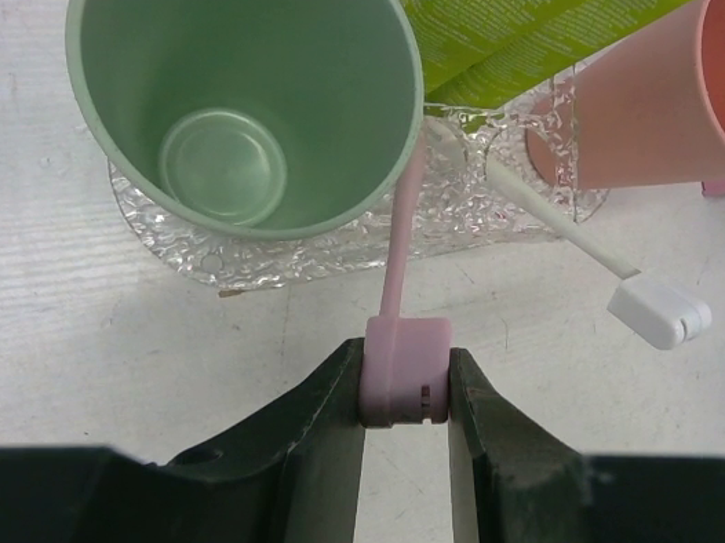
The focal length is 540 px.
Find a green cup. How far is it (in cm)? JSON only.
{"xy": [251, 87], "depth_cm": 23.0}
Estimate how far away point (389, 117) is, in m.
0.16
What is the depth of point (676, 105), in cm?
21.6
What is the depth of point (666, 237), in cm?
38.0
